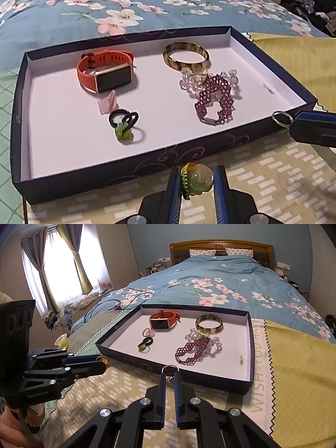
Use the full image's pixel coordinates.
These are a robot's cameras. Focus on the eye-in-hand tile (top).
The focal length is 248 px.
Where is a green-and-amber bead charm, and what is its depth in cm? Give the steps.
Position in the image: (195, 176)
Endpoints: (196, 163), (197, 195)
Span in pixels = √((197 - 196)² + (195 - 163)²) = 32 px
Physical span ≈ 1.7 cm
Distance = focal length × physical span / span in pixels = 248 × 1.7 / 32 = 13.2 cm
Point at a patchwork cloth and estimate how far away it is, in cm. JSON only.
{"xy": [273, 182], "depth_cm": 20.5}
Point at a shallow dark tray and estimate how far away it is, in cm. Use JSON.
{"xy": [113, 174], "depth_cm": 16.9}
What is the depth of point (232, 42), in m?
0.37
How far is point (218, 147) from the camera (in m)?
0.21
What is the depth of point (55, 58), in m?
0.27
